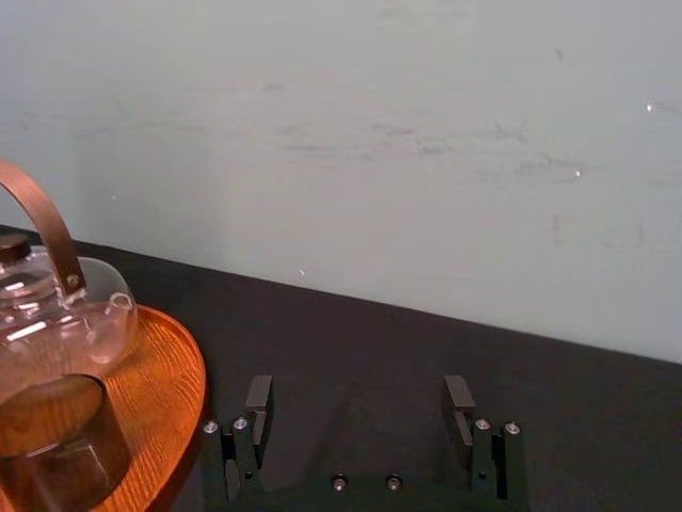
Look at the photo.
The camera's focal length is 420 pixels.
The spot at pixel (177, 244) is at a depth of 55.0 cm.
In this image, the depth of the spot at pixel (141, 274) is roughly 54.0 cm.
Looking at the spot at pixel (329, 342) and the spot at pixel (257, 211), the camera sits closer to the spot at pixel (329, 342).
The spot at pixel (246, 313) sits 45.2 cm from the camera.
